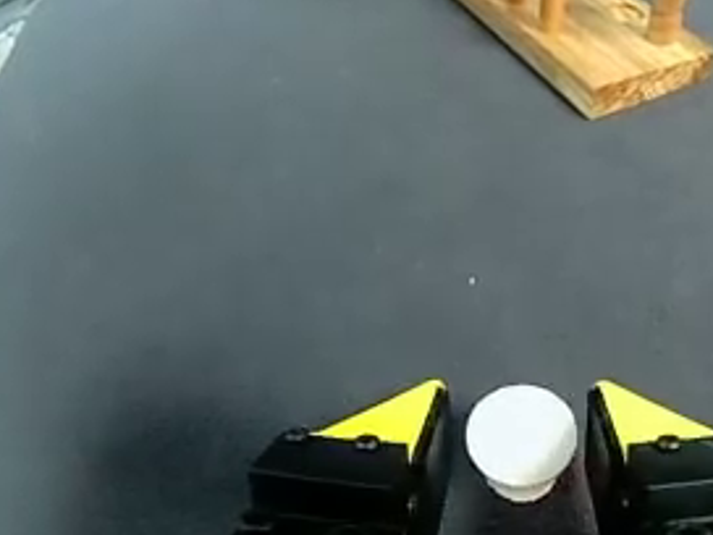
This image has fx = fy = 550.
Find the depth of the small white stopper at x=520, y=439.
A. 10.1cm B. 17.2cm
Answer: A.
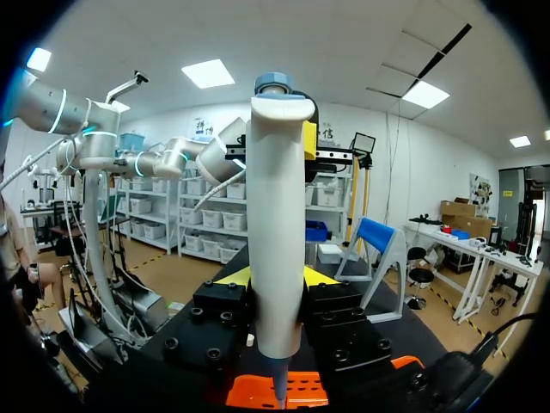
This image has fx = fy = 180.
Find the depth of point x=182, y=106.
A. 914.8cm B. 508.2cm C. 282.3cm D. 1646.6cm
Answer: C.
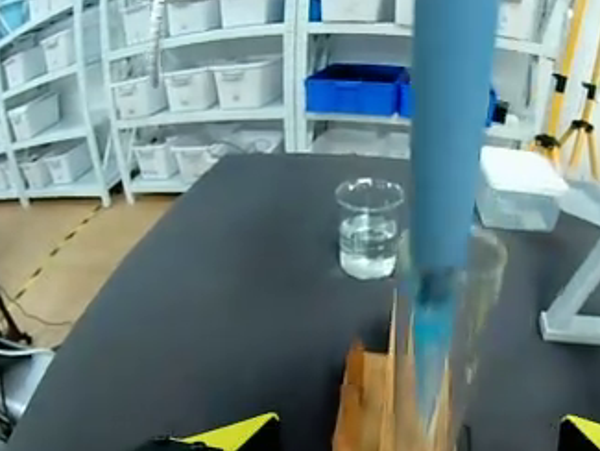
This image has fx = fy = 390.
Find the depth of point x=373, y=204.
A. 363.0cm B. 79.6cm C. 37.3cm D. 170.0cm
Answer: C.
